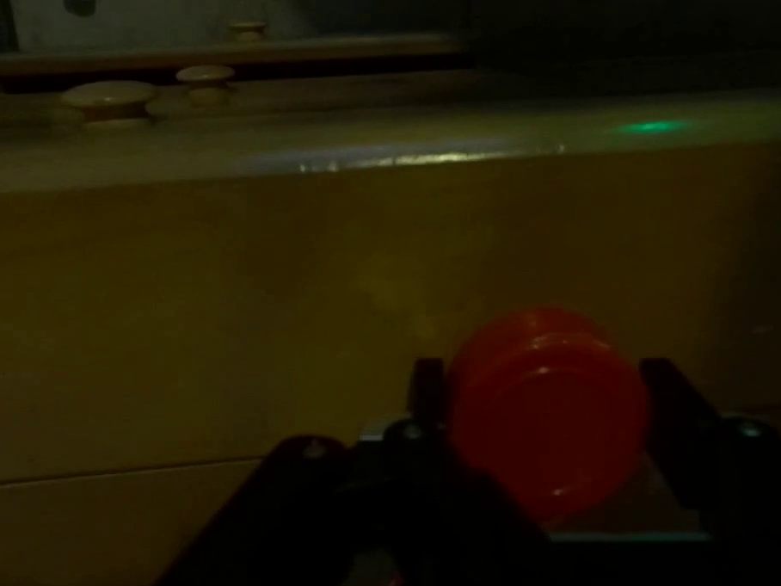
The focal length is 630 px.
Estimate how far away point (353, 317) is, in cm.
16.2
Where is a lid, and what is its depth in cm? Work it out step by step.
Pixel: (550, 430)
Edge pixels: (472, 336), (621, 485)
Apparent span = √((621 - 472)² + (485 - 336)²) = 211 px
Physical span ≈ 5.3 cm
Depth = focal length · physical span / apparent span = 630 · 5.3 / 211 = 15.8 cm
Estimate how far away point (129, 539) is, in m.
0.19
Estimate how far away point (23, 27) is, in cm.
93.9
